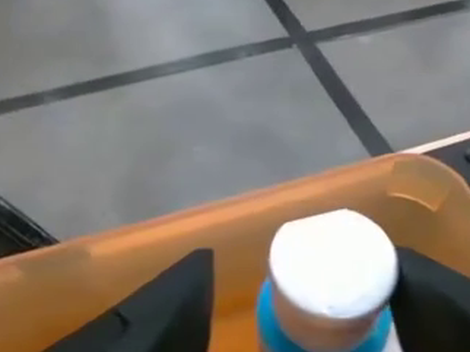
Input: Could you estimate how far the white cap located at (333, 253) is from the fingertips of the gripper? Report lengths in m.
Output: 0.006 meters.
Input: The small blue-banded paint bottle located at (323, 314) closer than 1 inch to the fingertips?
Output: Yep.
